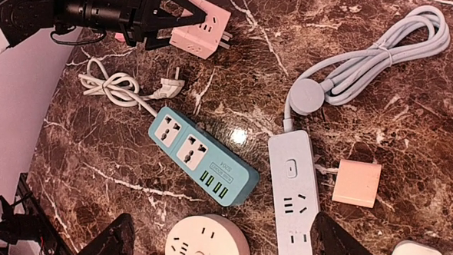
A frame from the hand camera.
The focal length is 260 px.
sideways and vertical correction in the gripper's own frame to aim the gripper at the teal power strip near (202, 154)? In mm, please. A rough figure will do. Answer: Left 24 mm, down 104 mm
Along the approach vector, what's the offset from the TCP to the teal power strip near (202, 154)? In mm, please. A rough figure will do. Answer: Approx. 177 mm
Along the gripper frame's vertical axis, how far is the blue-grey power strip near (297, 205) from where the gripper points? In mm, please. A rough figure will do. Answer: Down 109 mm
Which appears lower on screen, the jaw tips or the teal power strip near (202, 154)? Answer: The jaw tips
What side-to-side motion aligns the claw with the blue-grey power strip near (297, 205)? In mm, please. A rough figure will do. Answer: Right 73 mm
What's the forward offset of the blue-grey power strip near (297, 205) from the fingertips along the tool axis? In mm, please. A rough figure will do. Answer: Approx. 102 mm
